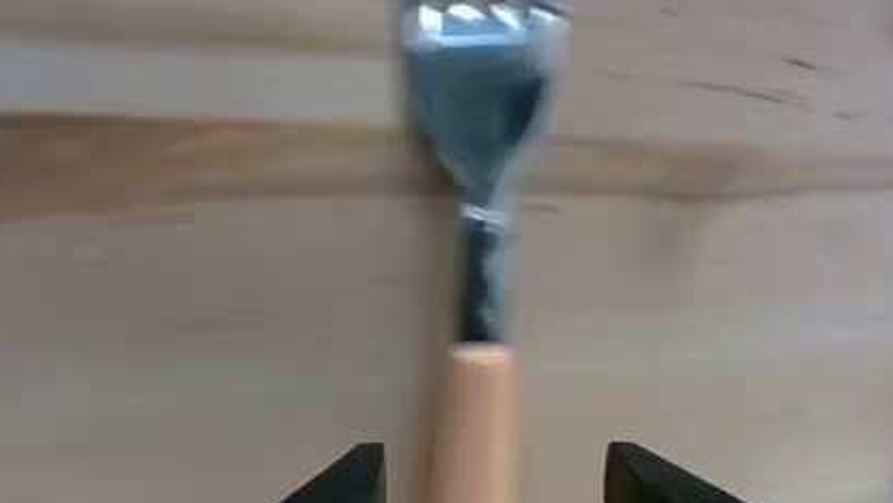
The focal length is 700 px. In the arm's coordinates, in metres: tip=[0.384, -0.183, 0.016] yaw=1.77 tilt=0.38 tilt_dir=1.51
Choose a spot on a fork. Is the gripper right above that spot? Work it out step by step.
Fork: at (486, 22)
Going straight down, the gripper lands at: (454, 413)
Gap right in the image ≈ 0.007 m
Gap up in the image ≈ 0.064 m
Image right, in the arm's axes = (cos(yaw), sin(yaw)) = (cos(1.77), sin(1.77)) = (-0.198, 0.980)
Image up, in the arm's axes = (-sin(yaw), cos(yaw)) = (-0.980, -0.198)
Move = gap right × image right + gap up × image up = 0.007 × (-0.198, 0.980) + 0.064 × (-0.980, -0.198) = (-0.064, -0.006) m
Target = tip + move = (0.384, -0.183) + (-0.064, -0.006) = (0.320, -0.189) m
Length of the move = √((-0.064)² + (-0.006)²) = 0.064 m
Lined up (within 0.02 m)? 0.064 ≥ 0.02, so no
